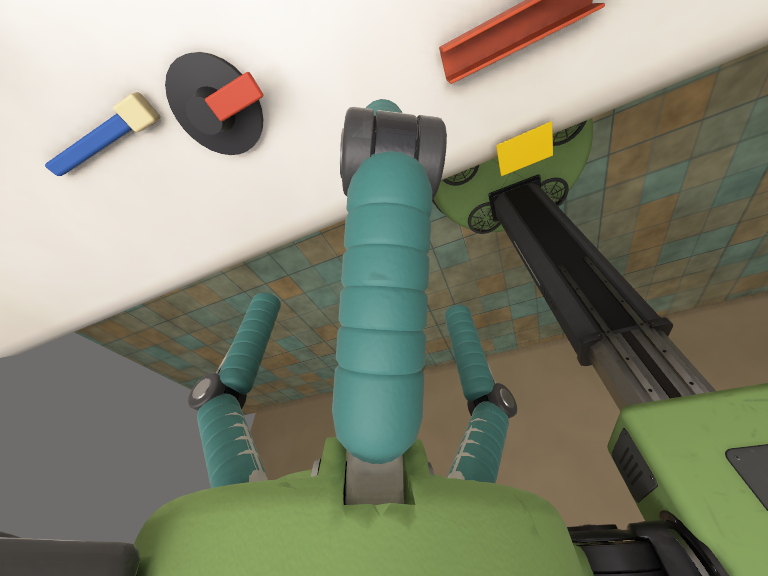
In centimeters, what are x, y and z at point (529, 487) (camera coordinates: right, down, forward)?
(82.9, 113.6, 160.7)

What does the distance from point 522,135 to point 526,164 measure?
0.04 meters

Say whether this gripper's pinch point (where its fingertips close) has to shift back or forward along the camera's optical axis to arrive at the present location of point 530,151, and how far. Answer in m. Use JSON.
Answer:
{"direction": "forward", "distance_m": 0.200}

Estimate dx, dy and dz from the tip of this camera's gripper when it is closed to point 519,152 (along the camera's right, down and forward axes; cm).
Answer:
(16.6, -14.7, 20.0)

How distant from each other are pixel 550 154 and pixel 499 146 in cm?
6.4

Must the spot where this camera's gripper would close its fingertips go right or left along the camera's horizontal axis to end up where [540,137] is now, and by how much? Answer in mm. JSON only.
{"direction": "right", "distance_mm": 184}

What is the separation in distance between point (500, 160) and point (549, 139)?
0.179ft

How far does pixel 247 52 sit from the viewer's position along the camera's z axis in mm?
265

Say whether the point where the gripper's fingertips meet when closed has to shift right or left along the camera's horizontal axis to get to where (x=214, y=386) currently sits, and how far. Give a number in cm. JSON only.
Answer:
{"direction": "left", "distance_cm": 5.6}

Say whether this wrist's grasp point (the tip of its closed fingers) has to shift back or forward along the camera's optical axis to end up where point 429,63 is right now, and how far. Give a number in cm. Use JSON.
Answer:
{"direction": "forward", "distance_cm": 14.2}

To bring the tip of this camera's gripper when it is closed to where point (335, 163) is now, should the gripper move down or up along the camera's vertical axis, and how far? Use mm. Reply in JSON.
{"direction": "up", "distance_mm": 137}

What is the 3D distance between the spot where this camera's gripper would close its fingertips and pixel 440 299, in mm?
1669

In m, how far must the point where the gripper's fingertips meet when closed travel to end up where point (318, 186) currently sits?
0.27

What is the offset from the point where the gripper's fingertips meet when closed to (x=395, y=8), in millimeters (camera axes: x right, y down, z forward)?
(17, -232, 116)

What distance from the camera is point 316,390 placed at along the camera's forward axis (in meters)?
2.59

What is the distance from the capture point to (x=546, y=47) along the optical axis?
10.48 inches

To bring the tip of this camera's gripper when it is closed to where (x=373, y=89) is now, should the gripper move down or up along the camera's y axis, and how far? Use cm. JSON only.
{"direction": "up", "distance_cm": 19.0}

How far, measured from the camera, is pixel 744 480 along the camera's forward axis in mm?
257

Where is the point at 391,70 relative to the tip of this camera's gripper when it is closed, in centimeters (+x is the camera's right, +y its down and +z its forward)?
(1.4, -20.1, 14.6)

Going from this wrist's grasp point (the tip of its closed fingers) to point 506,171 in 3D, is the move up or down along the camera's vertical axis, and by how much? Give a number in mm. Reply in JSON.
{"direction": "up", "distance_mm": 131}
